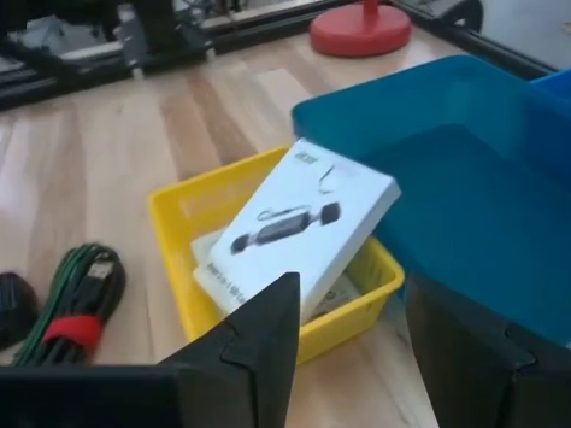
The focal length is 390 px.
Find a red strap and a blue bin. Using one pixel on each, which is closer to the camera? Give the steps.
Red strap: pixel (78, 327), depth ≈ 24.6 cm
Blue bin: pixel (545, 216), depth ≈ 30.4 cm
Depths: 24.6 < 30.4
Closer: red strap
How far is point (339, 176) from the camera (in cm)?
23.7
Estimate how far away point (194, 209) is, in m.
0.294
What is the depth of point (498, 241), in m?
0.292
